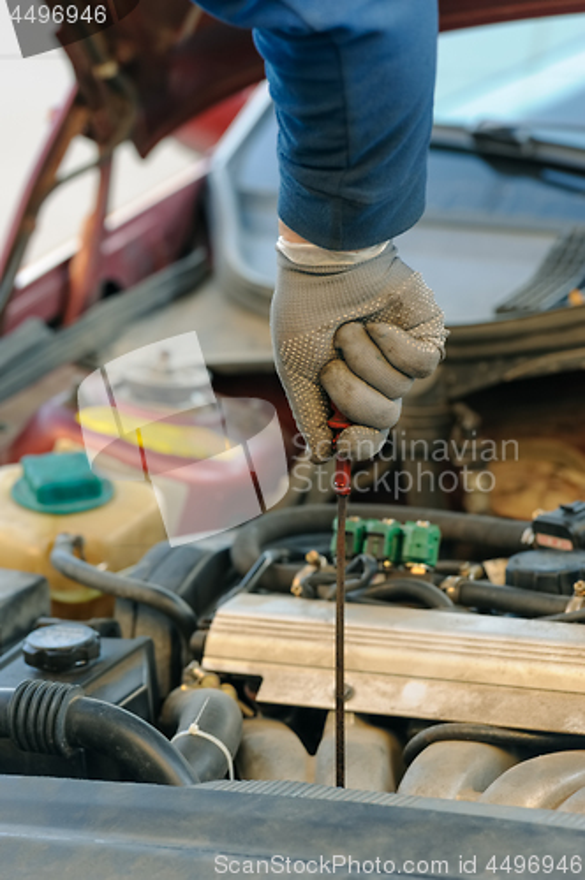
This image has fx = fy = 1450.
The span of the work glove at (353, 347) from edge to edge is 0.12 m.
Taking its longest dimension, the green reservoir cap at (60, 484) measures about 0.09 m.
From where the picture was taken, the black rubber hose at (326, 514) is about 1.35 m away.
